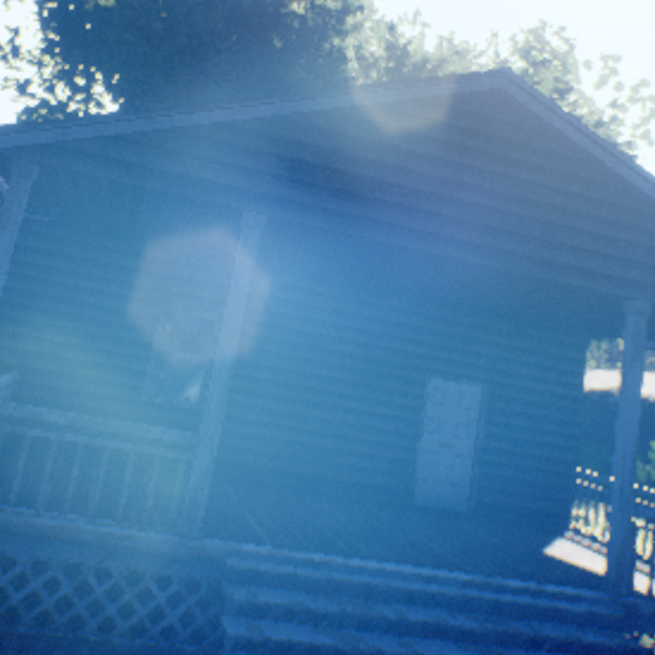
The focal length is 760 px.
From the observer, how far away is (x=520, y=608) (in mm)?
9372

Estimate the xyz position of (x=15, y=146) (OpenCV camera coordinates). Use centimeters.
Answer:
(-308, -181, 727)

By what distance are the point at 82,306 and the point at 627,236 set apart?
8.47 meters

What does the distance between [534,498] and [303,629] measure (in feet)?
26.5

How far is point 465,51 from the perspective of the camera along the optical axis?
5146cm

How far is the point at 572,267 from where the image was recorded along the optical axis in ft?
31.2

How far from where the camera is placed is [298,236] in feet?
31.3

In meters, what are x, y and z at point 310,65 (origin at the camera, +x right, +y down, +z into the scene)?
(-1.04, -16.72, 46.00)

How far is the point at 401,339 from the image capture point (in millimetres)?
14226

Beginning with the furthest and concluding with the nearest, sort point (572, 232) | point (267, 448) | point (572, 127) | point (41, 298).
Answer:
point (267, 448)
point (41, 298)
point (572, 232)
point (572, 127)

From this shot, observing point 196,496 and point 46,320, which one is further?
point 46,320

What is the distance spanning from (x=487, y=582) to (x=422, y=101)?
17.9 feet

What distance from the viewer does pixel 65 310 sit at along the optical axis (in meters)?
12.7

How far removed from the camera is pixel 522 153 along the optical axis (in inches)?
367

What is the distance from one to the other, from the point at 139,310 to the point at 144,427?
513cm

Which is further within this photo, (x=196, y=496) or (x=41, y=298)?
(x=41, y=298)

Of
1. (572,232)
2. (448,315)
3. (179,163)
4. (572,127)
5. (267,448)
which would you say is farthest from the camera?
(448,315)

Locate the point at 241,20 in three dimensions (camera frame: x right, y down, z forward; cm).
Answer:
(-498, -1792, 4161)

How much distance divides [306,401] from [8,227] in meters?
7.02

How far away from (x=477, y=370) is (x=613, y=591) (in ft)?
18.2

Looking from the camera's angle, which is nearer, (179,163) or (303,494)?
(179,163)

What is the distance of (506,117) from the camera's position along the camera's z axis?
30.4 feet

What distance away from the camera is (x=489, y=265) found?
9.20 m
